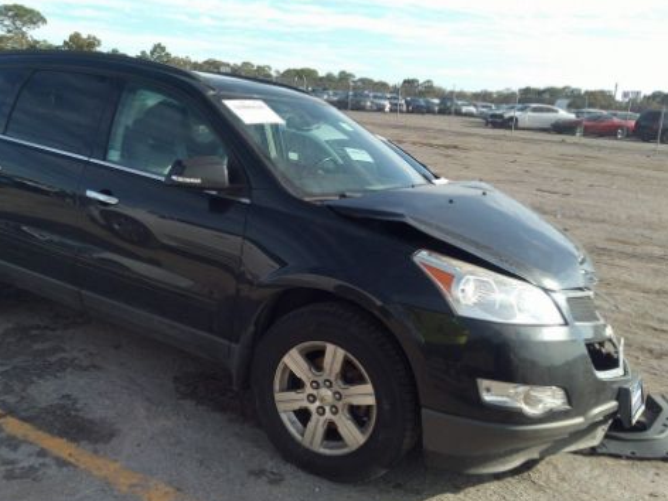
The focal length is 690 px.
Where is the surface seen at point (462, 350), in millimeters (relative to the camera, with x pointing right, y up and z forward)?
(508, -398, 2787)

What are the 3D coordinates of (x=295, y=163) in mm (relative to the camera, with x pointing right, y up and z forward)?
(-206, 456, 3634)

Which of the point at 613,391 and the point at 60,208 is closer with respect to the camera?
the point at 613,391

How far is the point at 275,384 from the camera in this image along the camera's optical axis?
10.6 feet

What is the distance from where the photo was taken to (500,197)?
4.08 meters

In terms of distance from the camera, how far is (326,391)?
309 cm

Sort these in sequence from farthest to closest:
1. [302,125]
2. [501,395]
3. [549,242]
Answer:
[302,125] > [549,242] > [501,395]

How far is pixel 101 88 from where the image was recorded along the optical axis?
4001mm

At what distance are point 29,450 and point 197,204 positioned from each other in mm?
1426

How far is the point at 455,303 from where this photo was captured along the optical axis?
282 centimetres

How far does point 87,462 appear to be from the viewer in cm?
314

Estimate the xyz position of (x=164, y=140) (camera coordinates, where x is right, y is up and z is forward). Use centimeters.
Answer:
(-92, 59, 371)

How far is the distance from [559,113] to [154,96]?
42078 mm

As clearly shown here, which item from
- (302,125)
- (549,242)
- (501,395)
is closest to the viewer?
(501,395)

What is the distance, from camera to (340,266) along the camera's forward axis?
301 cm

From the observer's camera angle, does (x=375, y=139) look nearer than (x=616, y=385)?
No

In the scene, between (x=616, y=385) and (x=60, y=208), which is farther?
(x=60, y=208)

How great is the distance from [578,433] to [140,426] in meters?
2.11

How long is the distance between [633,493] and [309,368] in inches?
64.4

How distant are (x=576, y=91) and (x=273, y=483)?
73.1m

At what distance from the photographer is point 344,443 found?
310 cm

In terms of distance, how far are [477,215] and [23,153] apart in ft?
8.99

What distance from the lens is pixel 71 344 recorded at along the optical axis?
4.47 meters
